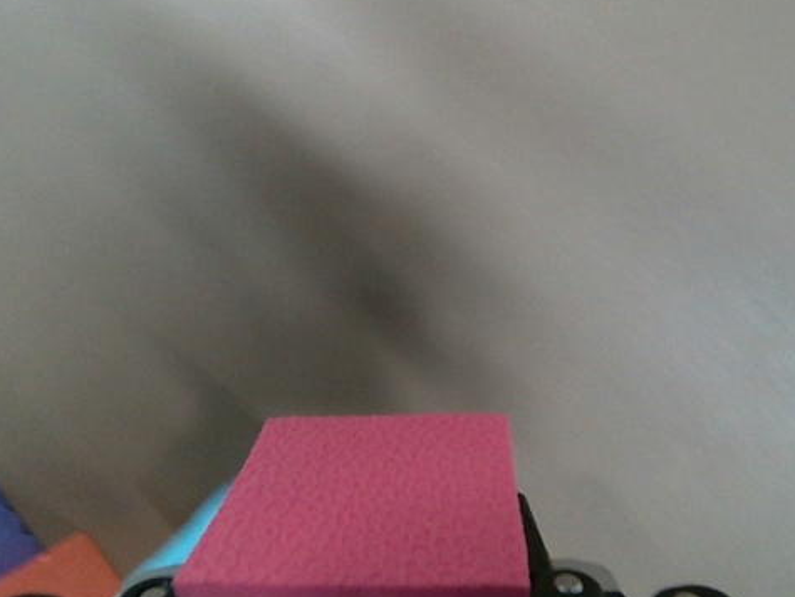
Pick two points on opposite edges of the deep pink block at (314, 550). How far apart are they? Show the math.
True size ~ 5.7 cm
Edge pixels: (197, 550), (524, 550)
Apparent size = 524 - 197 = 327 px
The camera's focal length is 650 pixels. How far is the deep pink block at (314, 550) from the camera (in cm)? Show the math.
Depth = focal length * true size / apparent size = 650 * 5.7 / 327 = 11.3 cm
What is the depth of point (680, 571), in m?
0.253
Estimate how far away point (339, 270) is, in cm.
27.9
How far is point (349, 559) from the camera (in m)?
0.108
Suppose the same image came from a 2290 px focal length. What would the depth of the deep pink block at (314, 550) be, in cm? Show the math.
Depth = focal length * true size / apparent size = 2290 * 5.7 / 327 = 39.9 cm
